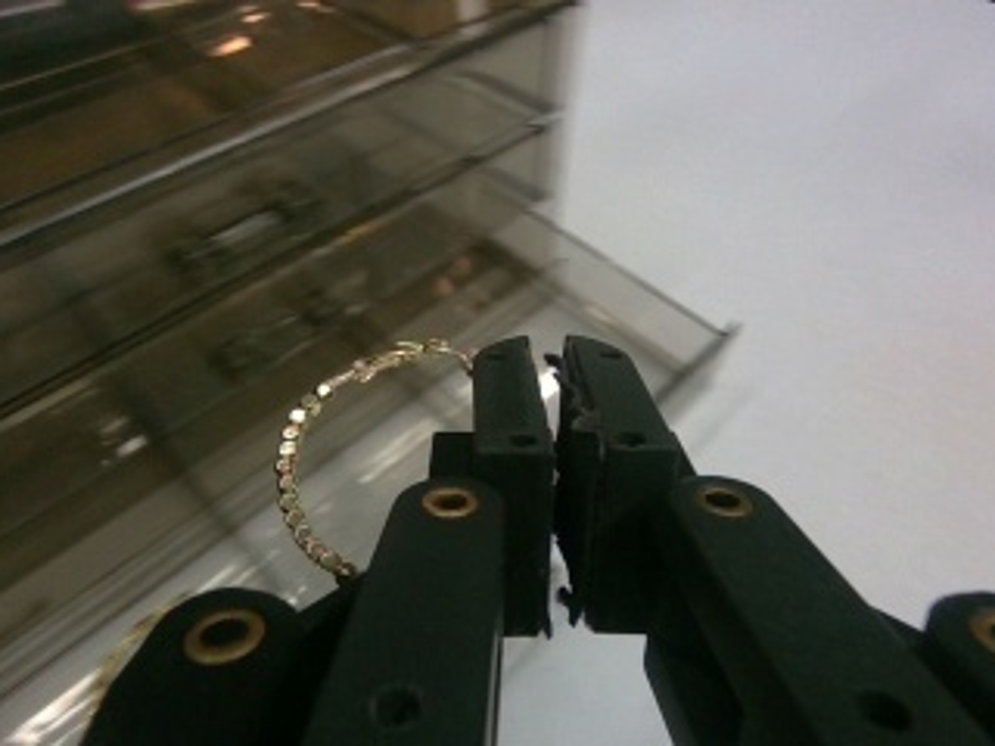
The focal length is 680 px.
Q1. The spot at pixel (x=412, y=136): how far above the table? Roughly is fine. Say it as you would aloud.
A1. eighty-five millimetres

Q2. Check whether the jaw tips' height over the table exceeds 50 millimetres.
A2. yes

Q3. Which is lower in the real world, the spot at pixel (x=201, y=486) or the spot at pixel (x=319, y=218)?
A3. the spot at pixel (x=201, y=486)

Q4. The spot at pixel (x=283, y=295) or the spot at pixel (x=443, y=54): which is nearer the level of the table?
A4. the spot at pixel (x=283, y=295)

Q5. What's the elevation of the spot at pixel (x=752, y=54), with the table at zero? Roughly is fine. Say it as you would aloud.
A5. zero millimetres

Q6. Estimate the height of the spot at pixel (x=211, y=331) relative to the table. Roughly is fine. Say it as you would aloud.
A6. sixty-one millimetres

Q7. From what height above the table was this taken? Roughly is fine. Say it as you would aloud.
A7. one hundred eighty-one millimetres

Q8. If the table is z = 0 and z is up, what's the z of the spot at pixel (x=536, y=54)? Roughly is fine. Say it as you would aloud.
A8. ninety-two millimetres

